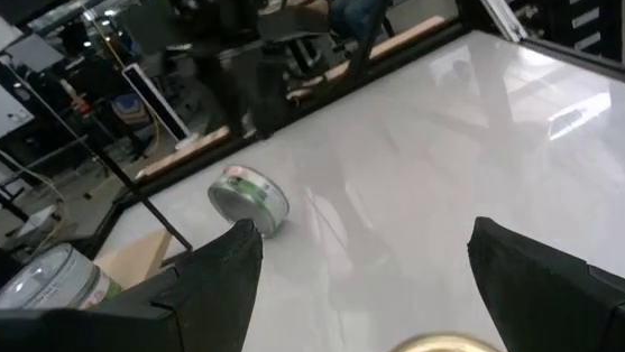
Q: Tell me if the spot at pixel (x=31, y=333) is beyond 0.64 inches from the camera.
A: yes
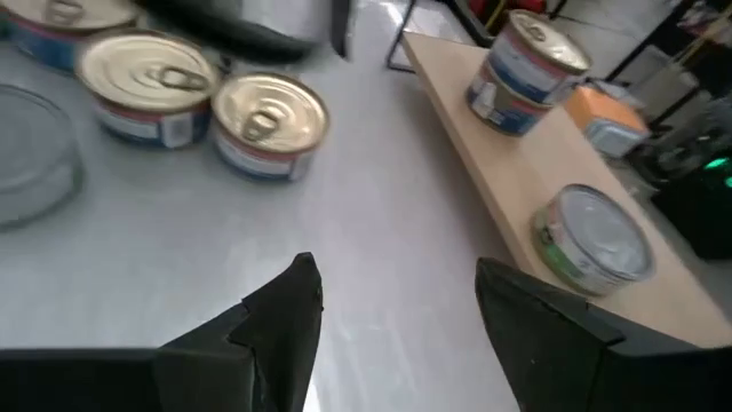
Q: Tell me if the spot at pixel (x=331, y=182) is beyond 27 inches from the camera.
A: no
